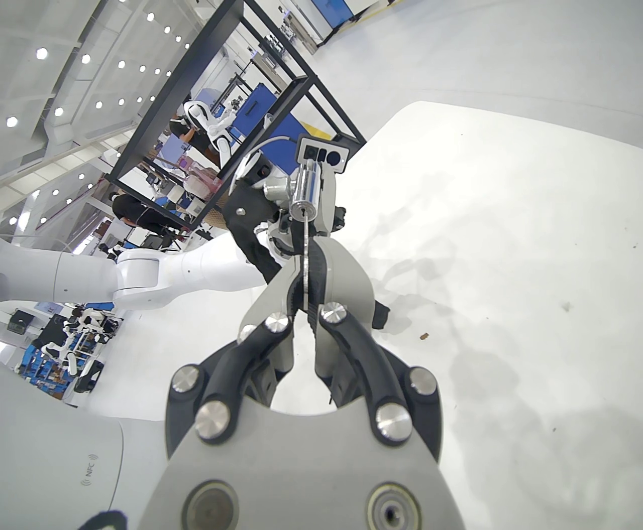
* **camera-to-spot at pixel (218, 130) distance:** 9.2 feet
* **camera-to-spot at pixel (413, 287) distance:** 1.0 feet
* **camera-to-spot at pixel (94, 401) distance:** 12.1 feet
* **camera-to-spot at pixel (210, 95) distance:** 13.4 feet
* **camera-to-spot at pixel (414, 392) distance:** 0.2 feet
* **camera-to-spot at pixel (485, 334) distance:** 0.8 feet
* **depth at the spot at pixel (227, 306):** 7.2 feet
